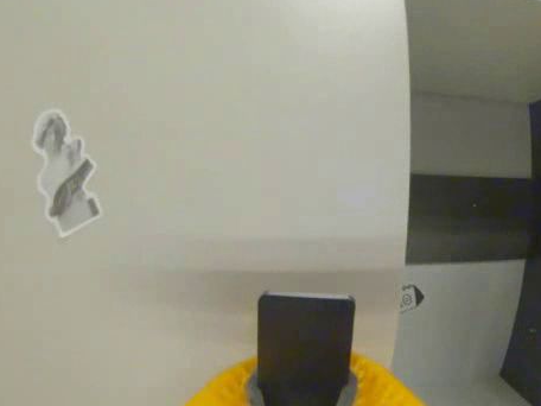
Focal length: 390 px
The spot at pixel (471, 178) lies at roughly 38.8 centimeters from the camera.
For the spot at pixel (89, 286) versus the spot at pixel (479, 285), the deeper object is the spot at pixel (479, 285).
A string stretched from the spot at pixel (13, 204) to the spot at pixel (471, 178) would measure 42.8 centimeters.
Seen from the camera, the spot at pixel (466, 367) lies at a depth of 40.7 centimeters.
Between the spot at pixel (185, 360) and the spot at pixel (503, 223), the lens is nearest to the spot at pixel (185, 360).
